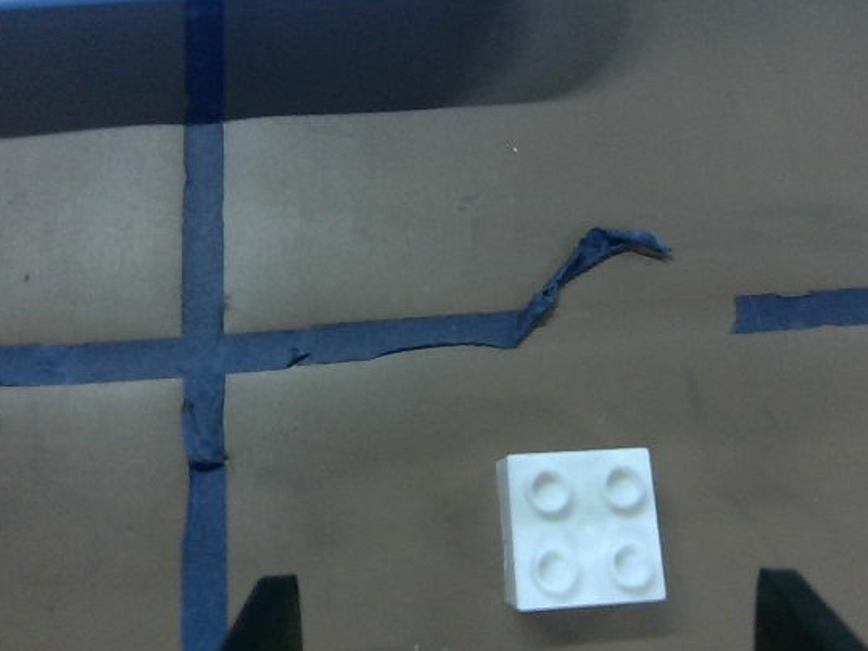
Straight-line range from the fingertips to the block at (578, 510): 2.1 centimetres.
